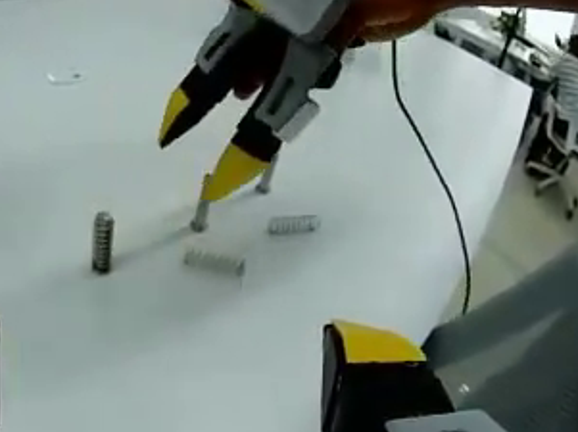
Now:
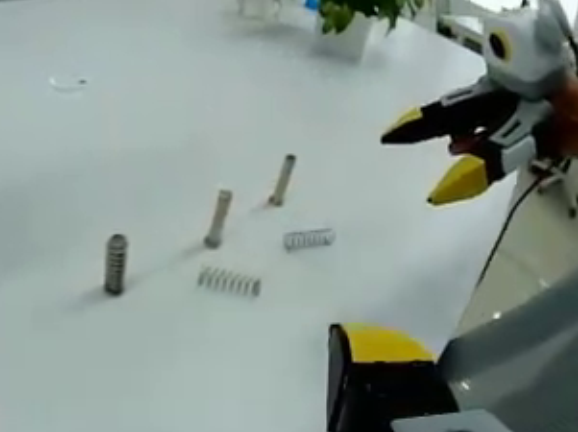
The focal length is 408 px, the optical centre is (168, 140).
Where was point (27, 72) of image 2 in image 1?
[25, 66]
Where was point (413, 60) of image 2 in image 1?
[410, 62]
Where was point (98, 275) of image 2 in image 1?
[86, 253]
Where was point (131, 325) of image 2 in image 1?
[118, 303]
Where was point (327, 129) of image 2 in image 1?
[316, 123]
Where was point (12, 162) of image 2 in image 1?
[8, 150]
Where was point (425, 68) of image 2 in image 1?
[422, 70]
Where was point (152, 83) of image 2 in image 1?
[146, 78]
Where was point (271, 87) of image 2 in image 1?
hidden
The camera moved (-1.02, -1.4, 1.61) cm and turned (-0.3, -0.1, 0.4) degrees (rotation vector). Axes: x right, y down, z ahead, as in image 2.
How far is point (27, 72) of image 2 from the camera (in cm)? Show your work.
Match in image 1: (25, 66)
Lens distortion: too large to triangulate
Estimated depth ≈ 63.6 cm
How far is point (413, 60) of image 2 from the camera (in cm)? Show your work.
Match in image 1: (410, 62)
Lens distortion: too large to triangulate
Estimated depth ≈ 107.6 cm
